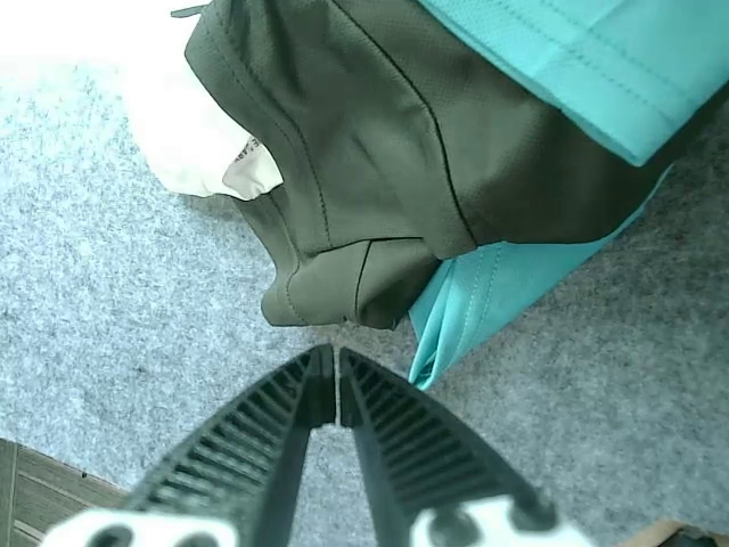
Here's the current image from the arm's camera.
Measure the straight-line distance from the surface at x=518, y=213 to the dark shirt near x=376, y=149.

Around 0.051 m.

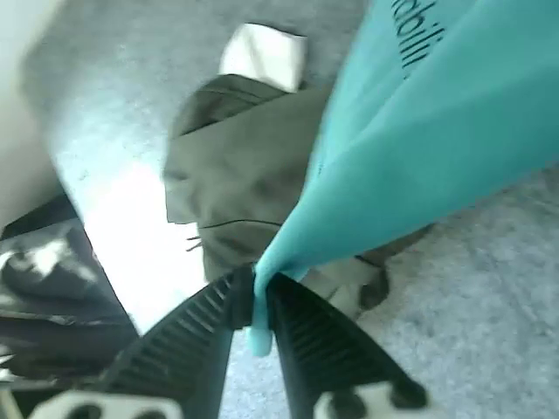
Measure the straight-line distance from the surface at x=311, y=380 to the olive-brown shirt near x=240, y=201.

Around 0.160 m.

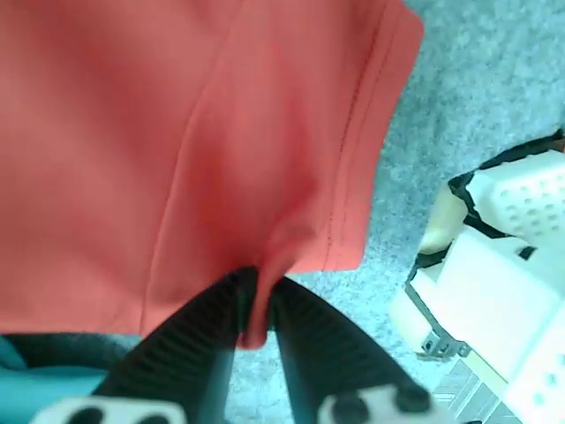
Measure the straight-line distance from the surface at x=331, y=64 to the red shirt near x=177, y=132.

Around 0.053 m.

